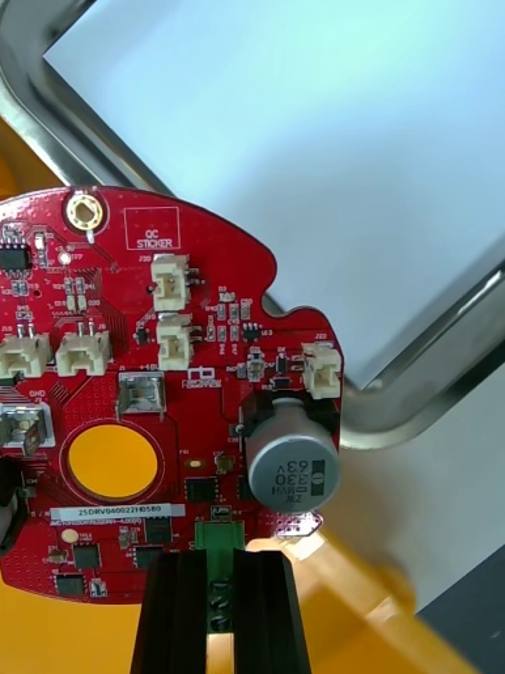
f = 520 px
Of pixel 421,60 and pixel 25,56, which one is farther from the camera?

pixel 421,60

Checking: how far is pixel 11,94 from my camera right now?

Estimated at 18.2 cm.

Let me know the depth of pixel 347,202.

Close to 23.8 cm.

